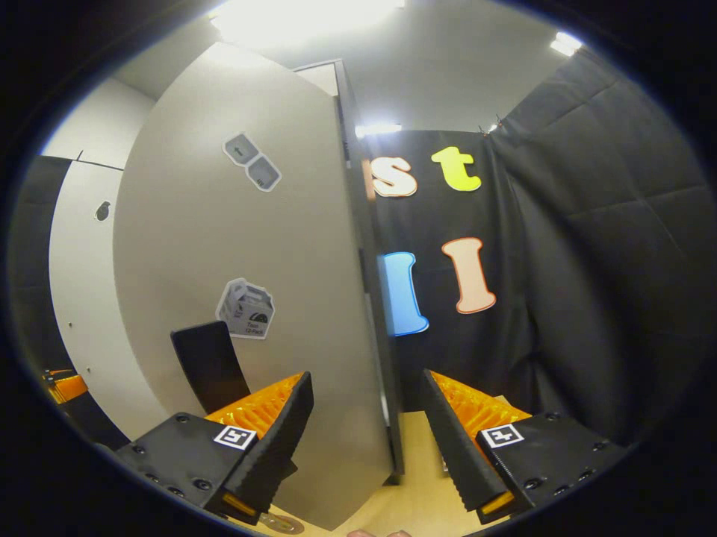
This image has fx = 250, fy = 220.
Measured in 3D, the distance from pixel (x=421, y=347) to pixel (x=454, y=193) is 27.5 in.
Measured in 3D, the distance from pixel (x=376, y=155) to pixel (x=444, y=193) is 13.3 in.
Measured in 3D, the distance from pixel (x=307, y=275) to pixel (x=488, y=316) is 30.8 in.
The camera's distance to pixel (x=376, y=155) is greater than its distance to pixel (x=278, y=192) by 25.4 in.
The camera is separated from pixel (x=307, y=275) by 10.4 in.
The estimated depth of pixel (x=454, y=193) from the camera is 34.6 in.
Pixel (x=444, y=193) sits 34.6 in from the camera.
